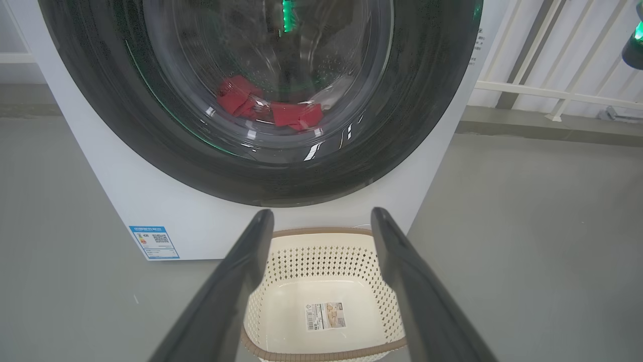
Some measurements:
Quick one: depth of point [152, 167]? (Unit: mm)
Maybe 409 mm.
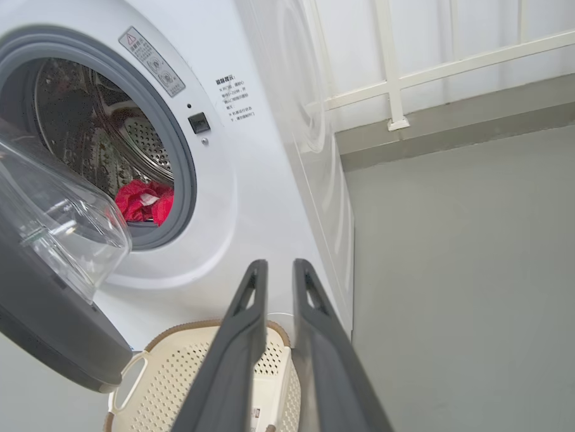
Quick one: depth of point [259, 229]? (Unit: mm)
Maybe 446 mm.
